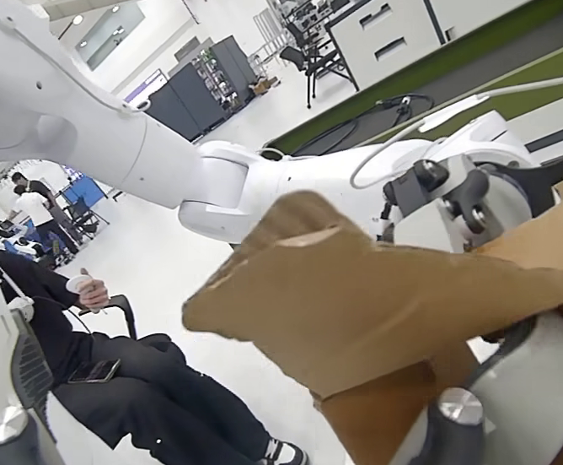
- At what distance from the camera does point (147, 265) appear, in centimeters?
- 308.4cm.
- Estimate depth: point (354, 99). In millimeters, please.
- It's 866mm away.
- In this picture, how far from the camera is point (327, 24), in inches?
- Depth: 61.9in.
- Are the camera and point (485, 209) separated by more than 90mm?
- yep
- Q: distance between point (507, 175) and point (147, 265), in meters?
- About 3.091m, straight-line.
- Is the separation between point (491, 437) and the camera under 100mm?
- yep
